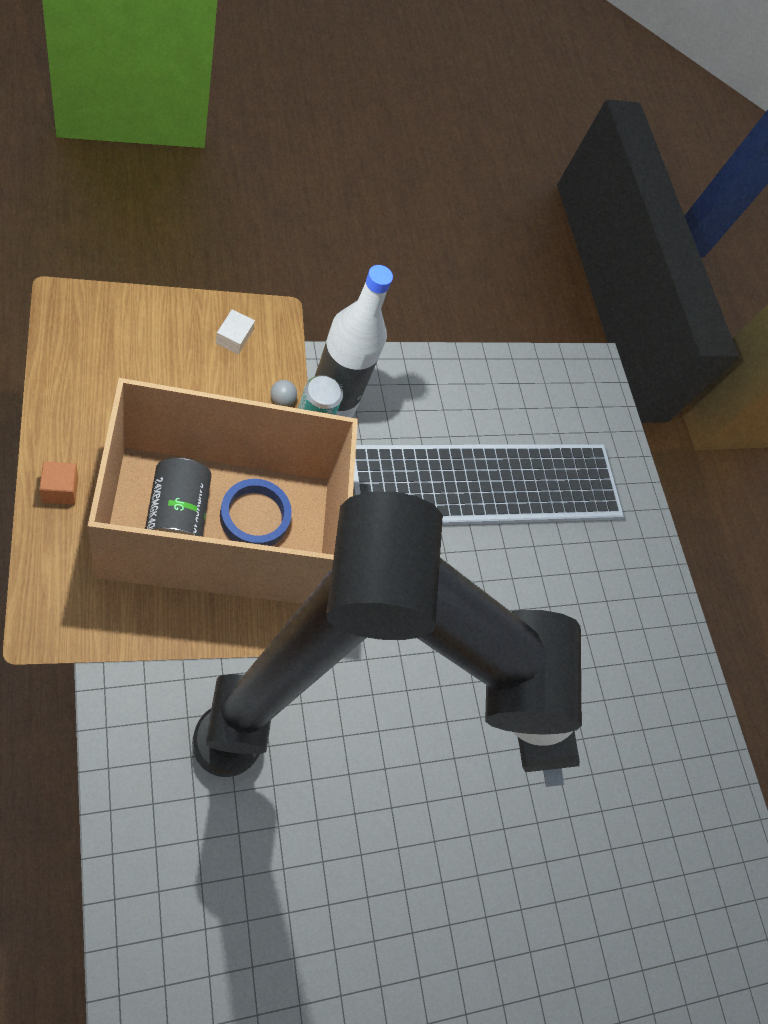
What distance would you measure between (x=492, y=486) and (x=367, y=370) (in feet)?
0.906

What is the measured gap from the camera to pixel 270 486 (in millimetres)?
1197

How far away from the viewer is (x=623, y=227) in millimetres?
2410

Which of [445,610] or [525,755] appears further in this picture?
[525,755]

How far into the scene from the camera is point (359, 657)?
1157mm

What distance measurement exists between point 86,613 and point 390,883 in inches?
19.95

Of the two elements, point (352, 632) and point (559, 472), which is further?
point (559, 472)

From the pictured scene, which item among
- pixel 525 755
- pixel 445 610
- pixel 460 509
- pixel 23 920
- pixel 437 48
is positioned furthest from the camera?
pixel 437 48

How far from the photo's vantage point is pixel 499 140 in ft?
9.090

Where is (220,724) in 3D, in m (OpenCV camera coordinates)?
(-0.169, 0.220, 0.886)

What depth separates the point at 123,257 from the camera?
2213 mm

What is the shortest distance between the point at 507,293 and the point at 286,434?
1.544 m

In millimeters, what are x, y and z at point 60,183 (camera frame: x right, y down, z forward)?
(-854, -868, 2259)

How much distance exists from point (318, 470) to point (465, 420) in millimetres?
276

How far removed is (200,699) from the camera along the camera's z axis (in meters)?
1.081

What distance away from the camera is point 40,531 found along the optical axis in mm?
1115

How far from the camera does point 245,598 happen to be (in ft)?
3.768
